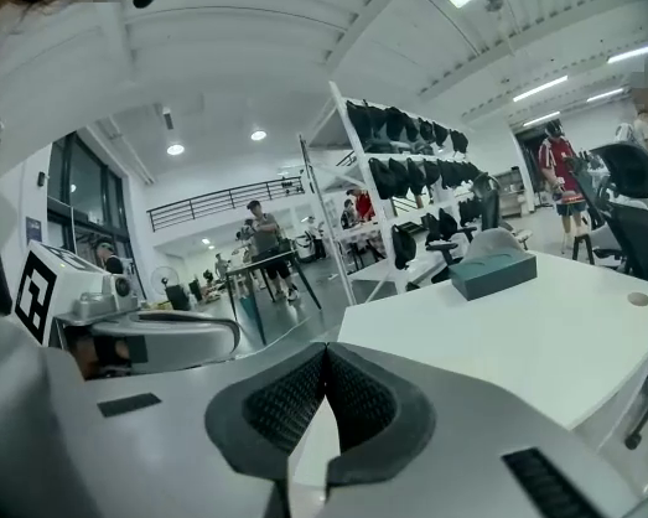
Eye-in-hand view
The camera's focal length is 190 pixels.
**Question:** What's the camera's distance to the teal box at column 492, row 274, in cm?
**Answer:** 43.1

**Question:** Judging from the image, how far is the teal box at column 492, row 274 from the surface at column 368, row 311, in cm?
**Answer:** 42.1

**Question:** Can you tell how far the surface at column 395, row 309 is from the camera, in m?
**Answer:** 0.607

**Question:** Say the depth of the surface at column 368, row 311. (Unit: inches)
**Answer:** 26.1

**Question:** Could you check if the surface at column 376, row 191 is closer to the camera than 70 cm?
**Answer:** no

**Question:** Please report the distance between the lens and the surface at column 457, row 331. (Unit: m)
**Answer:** 0.377

